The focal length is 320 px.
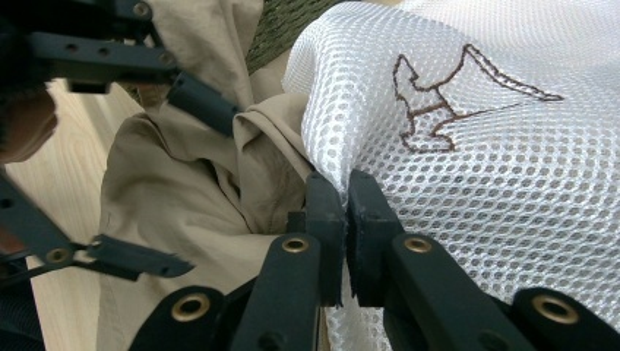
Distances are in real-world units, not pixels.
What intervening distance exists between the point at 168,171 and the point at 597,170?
0.777ft

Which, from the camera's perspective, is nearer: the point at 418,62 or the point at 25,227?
the point at 25,227

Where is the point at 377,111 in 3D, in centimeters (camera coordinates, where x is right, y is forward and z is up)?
(3.0, 13.7, 2.8)

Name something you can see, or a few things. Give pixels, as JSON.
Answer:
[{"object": "white mesh bag", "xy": [468, 154]}]

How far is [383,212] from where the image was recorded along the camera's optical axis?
0.08 m

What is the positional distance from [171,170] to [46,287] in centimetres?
14.1

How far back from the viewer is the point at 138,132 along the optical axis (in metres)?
0.23

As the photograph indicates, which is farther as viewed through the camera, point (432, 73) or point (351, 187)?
point (432, 73)

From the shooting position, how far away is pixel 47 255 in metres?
0.12

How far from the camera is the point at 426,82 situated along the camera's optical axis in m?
0.16

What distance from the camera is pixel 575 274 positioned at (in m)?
0.13

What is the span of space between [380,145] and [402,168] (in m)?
0.01

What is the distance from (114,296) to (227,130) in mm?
158

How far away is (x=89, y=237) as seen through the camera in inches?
10.36

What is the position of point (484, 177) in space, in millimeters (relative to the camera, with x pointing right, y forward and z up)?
(64, 115, 0)

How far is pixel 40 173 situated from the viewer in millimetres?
308

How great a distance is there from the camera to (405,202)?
126mm
